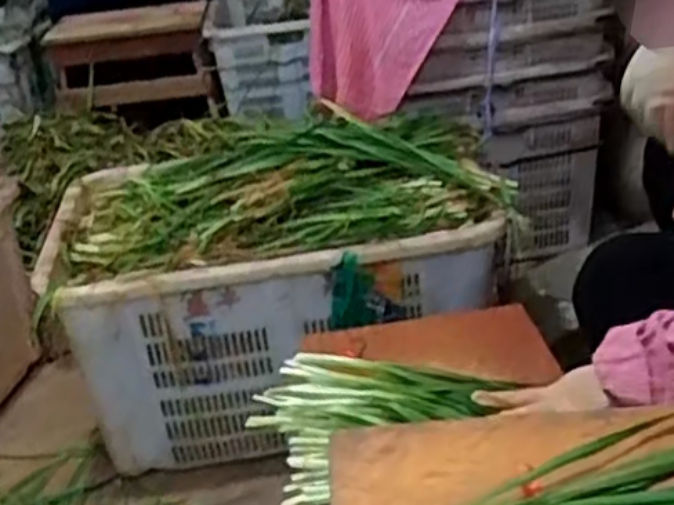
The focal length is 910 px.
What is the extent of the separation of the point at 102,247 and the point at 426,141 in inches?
19.44

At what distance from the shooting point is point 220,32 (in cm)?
228.4

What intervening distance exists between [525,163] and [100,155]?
965mm

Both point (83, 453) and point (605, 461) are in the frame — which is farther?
point (83, 453)

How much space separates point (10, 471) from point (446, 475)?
97.5cm

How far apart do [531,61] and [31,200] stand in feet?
3.317

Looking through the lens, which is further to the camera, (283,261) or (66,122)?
(66,122)

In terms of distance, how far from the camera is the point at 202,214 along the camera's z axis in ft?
4.133

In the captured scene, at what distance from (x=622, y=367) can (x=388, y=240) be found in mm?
404

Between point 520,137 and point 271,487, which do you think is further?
point 520,137

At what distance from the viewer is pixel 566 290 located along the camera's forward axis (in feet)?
4.500

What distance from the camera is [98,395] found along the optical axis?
1.295 metres

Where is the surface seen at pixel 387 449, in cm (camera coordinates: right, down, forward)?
(4.0, 15.6, 71.9)

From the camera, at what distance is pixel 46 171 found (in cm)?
202.0

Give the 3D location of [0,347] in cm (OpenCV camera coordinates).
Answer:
(-56.9, 16.0, 153.2)

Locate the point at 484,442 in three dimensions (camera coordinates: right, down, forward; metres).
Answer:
(0.115, 0.148, 0.710)

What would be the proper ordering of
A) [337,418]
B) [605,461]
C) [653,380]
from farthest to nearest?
[337,418] → [653,380] → [605,461]

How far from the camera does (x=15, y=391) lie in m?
1.542

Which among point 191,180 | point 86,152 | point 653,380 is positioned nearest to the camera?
point 653,380

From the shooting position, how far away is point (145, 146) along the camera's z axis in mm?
1950

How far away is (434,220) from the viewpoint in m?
1.210

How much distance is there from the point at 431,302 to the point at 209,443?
0.394 m

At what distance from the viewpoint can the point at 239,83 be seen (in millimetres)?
2274
